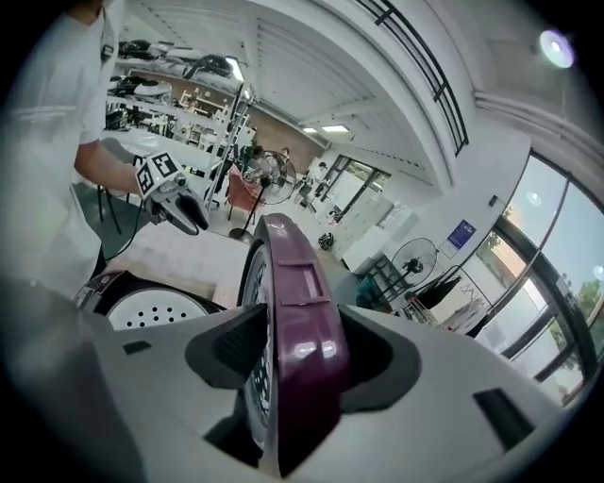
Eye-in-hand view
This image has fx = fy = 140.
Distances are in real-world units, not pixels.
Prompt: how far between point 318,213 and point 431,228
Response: 3.36 m

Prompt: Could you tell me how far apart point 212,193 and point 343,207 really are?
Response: 3.86 m

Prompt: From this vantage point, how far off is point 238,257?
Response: 0.68 m

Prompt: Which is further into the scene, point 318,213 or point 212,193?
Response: Point 318,213

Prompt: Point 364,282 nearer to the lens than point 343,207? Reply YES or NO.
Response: YES

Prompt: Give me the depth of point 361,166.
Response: 4.30 m

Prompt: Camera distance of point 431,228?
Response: 2.05 m

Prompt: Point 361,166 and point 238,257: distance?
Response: 4.96 m

